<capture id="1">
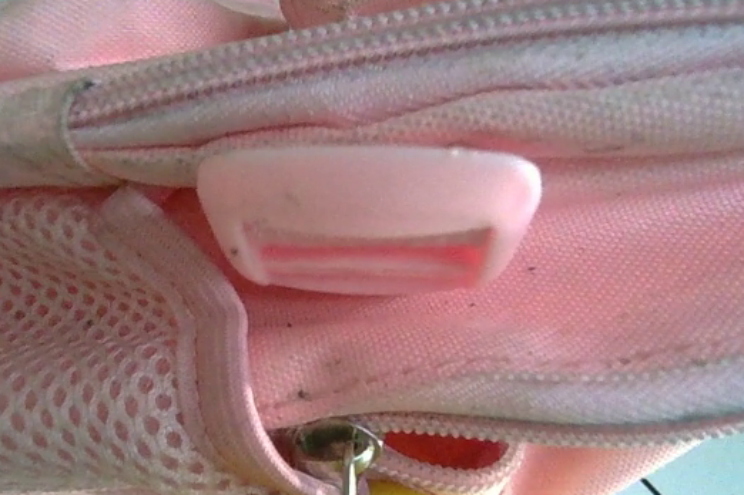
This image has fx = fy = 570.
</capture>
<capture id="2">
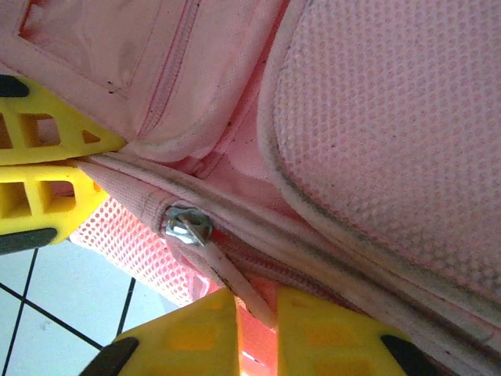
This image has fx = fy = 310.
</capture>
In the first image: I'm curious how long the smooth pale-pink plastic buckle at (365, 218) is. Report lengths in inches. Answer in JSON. {"value_in": 1.4}
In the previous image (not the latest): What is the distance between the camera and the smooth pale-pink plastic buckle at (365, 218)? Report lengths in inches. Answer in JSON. {"value_in": 2.4}
